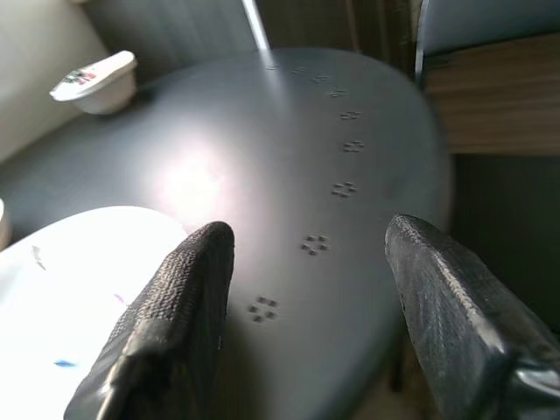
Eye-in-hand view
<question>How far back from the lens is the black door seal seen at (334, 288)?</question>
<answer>The camera can't see the black door seal from here.</answer>
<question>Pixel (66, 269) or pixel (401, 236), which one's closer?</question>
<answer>Pixel (401, 236)</answer>
